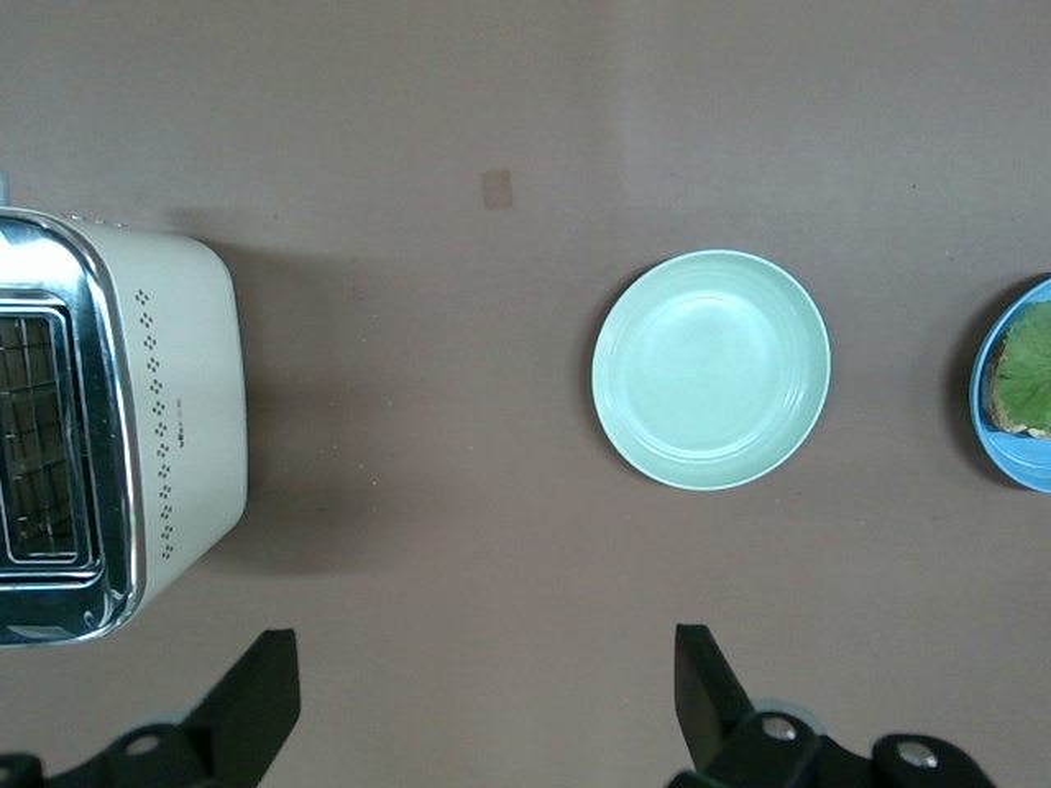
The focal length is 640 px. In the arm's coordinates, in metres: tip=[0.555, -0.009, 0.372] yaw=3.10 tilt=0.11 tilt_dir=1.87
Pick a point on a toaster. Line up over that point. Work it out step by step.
Toaster: pixel (122, 373)
Spot straight below the gripper: (502, 390)
Error right in the picture ≈ -0.207 m
Error up in the picture ≈ 0.046 m
Picture right, in the arm's axes = (cos(yaw), sin(yaw)) = (cos(3.10), sin(3.10)) = (-0.999, 0.042)
Picture up, in the arm's axes = (-sin(yaw), cos(yaw)) = (-0.042, -0.999)
Move = error right × picture right + error up × picture up = -0.207 × (-0.999, 0.042) + 0.046 × (-0.042, -0.999) = (0.205, -0.055) m
Target = tip + move = (0.555, -0.009) + (0.205, -0.055) = (0.760, -0.064) m
Distance to move = √(0.205² + (-0.055)²) = 0.212 m
Lined up before moving (within 0.02 m)? 0.212 ≥ 0.02, so no
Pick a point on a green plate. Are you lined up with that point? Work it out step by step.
Green plate: pixel (713, 357)
Spot straight below the gripper: (502, 390)
Error right in the picture ≈ 0.178 m
Error up in the picture ≈ 0.025 m
Picture right, in the arm's axes = (cos(yaw), sin(yaw)) = (cos(3.10), sin(3.10)) = (-0.999, 0.042)
Picture up, in the arm's axes = (-sin(yaw), cos(yaw)) = (-0.042, -0.999)
Move = error right × picture right + error up × picture up = 0.178 × (-0.999, 0.042) + 0.025 × (-0.042, -0.999) = (-0.179, -0.017) m
Target = tip + move = (0.555, -0.009) + (-0.179, -0.017) = (0.376, -0.026) m
Distance to move = √((-0.179)² + (-0.017)²) = 0.180 m
Lined up (within 0.02 m)? 0.180 ≥ 0.02, so no
